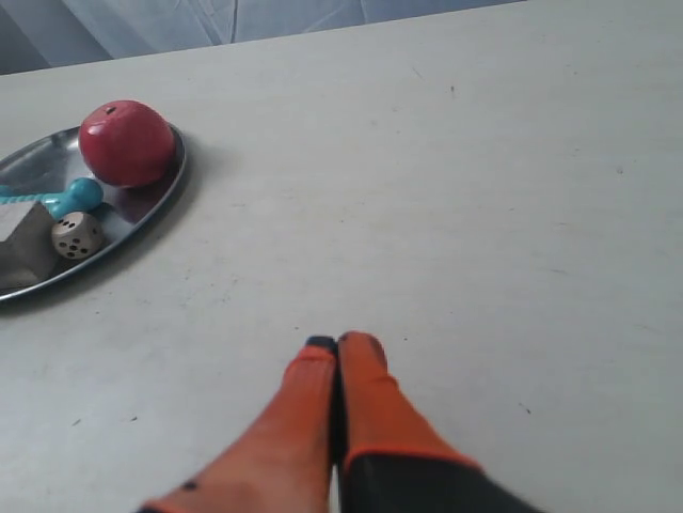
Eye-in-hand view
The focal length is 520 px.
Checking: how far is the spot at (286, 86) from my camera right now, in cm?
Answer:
59.0 cm
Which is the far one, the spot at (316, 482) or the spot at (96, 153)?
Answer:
the spot at (96, 153)
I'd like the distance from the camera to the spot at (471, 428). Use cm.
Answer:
26.4 cm
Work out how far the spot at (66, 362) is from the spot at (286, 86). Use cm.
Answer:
36.3 cm
